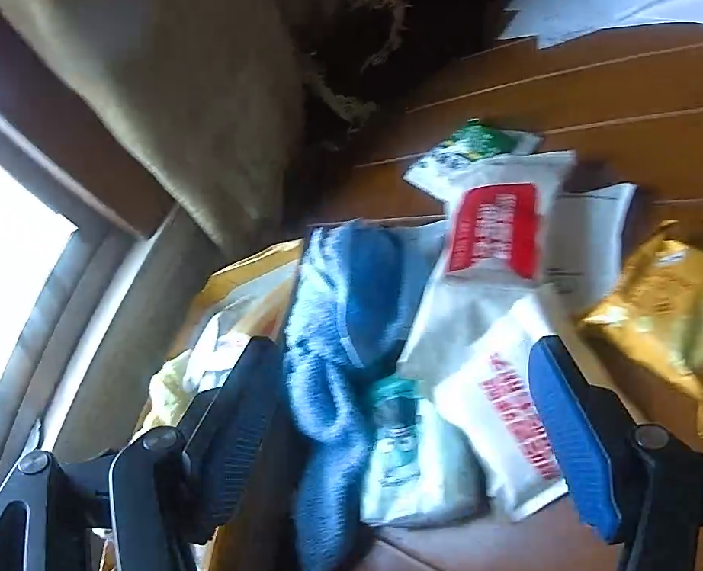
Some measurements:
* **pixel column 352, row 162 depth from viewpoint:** 431mm
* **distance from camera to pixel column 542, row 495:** 163mm
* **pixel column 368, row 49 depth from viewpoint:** 446mm
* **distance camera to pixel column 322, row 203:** 429mm
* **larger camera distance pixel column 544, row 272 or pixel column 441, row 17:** pixel column 441, row 17
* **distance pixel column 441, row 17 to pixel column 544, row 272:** 353mm
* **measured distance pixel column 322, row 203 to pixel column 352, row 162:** 49mm
